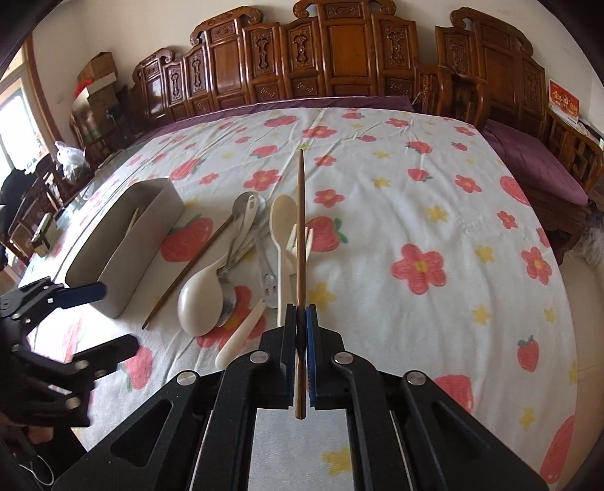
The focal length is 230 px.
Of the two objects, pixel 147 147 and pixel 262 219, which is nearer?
pixel 262 219

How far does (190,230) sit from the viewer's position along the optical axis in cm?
28.2

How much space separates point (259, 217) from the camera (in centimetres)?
26.7

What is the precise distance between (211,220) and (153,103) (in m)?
1.80

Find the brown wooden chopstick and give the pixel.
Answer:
(300,227)

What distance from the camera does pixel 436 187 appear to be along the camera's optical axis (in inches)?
10.40

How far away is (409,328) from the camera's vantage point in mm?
165

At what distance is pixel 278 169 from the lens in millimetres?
338

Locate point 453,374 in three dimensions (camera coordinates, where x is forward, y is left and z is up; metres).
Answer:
(0.132, -0.118, -0.092)

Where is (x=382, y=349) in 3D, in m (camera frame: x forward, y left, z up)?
(0.159, -0.062, -0.072)

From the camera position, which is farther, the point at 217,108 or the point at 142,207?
the point at 217,108

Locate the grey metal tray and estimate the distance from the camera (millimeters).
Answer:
(124,241), 212 millimeters

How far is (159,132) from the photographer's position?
48.56 inches

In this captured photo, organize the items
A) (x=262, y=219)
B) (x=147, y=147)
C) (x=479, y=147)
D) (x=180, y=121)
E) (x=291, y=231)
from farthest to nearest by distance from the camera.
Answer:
1. (x=180, y=121)
2. (x=147, y=147)
3. (x=479, y=147)
4. (x=262, y=219)
5. (x=291, y=231)

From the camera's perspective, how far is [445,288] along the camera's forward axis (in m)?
0.18

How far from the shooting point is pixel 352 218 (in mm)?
249

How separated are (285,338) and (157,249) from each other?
0.26 metres

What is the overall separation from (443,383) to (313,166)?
12.30 inches

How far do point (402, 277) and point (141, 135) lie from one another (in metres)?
2.02
